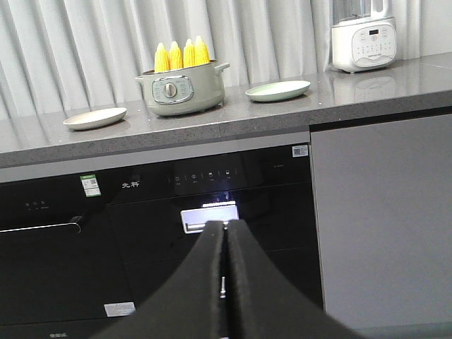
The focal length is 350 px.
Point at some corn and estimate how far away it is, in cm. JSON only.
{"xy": [160, 60], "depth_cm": 110.7}
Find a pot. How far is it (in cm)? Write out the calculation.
Pixel: (188, 90)
Edges: (144, 96), (222, 83)
Size in pixels = √((222 - 144)² + (96 - 83)²) = 79 px
Physical size ≈ 23.7 cm
Distance from the camera = focal length · physical size / size in pixels = 350 · 23.7 / 79 = 105.0 cm
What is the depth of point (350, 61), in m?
1.233
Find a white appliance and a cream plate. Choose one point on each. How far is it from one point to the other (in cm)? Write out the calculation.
White appliance: at (364, 40), depth ≈ 119.2 cm
Cream plate: at (93, 121), depth ≈ 104.3 cm
Offset in the image plane ≈ 91.1 cm
Depth offset = 119.2 - 104.3 = 14.9 cm
Straight-line distance = √(offset in the image plane² + depth offset²) = √(91.1² + 14.9²) = 92.3 cm
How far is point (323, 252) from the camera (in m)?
1.014
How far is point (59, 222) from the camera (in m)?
1.041
